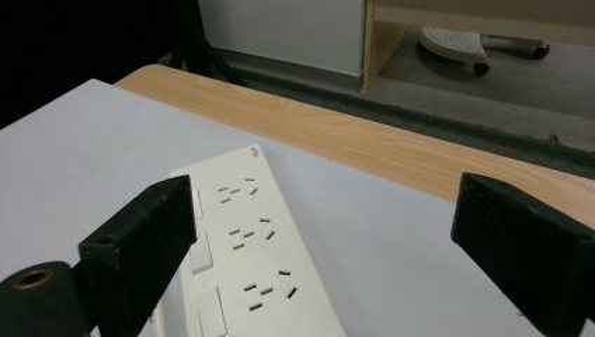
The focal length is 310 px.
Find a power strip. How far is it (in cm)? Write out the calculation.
Position in the image: (254, 294)
Edges: (180, 277), (301, 239)
Span in pixels = sqrt((301 - 180)^2 + (277 - 239)^2) = 127 px
Physical span ≈ 8.3 cm
Depth = focal length * physical span / span in pixels = 310 * 8.3 / 127 = 20.3 cm
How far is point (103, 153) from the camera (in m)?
0.337
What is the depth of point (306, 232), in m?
0.243
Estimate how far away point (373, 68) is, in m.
1.466
